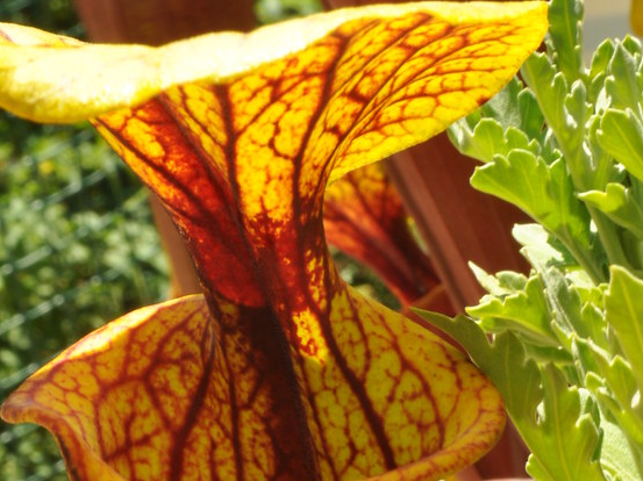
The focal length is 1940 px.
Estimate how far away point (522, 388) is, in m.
0.209
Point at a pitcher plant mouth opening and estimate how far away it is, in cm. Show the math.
Position in the image: (171, 442)
Edge pixels: (6, 417), (502, 421)
Span in the image = sqrt((502 - 6)^2 + (421 - 417)^2) = 496 px
Real span ≈ 5.7 cm
Distance = focal length * real span / span in the image = 1940 * 5.7 / 496 = 22.3 cm
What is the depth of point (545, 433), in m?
0.206
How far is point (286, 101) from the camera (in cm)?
19.5
